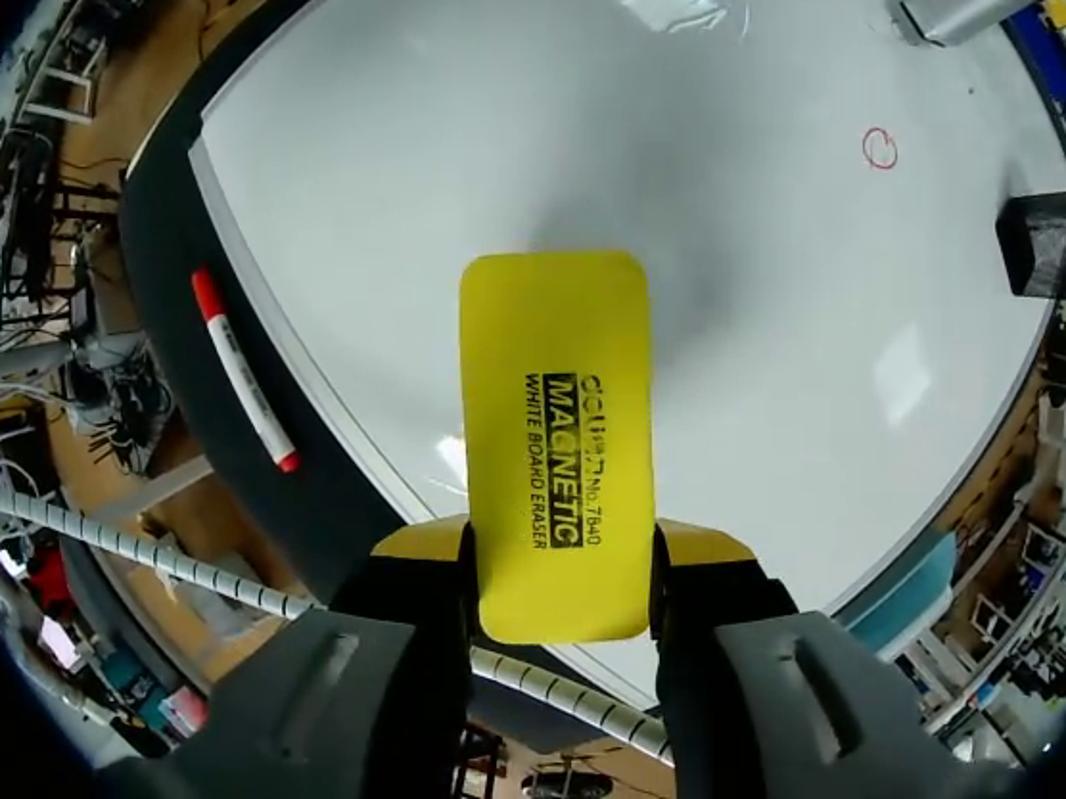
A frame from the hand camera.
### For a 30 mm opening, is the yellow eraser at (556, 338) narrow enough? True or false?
false

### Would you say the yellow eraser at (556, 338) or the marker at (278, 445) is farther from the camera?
The marker is further.

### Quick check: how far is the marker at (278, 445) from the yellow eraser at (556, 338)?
roughly 202 mm

